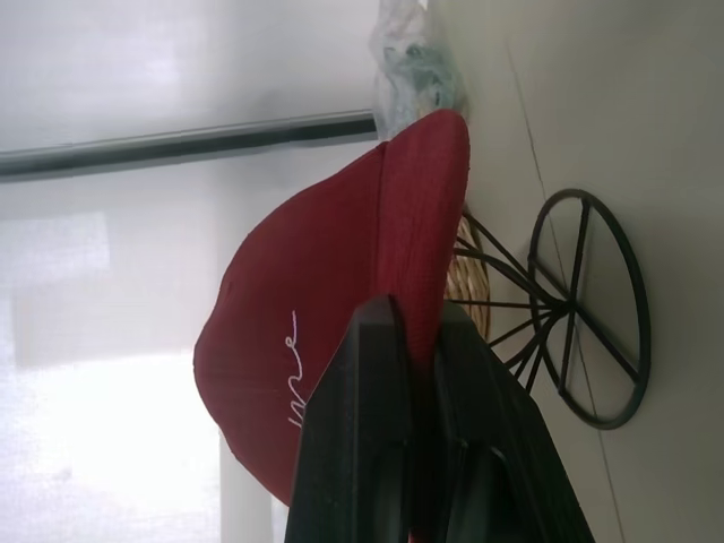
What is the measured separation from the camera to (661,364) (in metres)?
0.195

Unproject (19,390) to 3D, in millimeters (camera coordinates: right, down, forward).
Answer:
(-690, 238, 887)

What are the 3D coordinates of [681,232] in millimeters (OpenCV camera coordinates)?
(126, -16, 174)

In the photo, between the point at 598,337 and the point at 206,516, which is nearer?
the point at 598,337

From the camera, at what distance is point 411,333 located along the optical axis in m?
0.073

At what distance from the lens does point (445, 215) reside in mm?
79

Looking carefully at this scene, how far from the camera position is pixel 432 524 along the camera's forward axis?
0.213ft

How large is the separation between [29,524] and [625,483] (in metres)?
1.040

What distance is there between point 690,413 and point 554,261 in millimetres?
129

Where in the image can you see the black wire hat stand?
(588, 307)

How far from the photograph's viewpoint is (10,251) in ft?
3.111

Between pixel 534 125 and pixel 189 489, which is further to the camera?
pixel 189 489

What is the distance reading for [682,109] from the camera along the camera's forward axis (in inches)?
6.56

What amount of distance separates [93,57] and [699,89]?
3.286ft

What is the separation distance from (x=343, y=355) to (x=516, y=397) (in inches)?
1.06

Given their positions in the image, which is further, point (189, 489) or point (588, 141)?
point (189, 489)

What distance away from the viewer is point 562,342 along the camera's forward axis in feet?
0.945

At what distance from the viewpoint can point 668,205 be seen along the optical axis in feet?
0.590
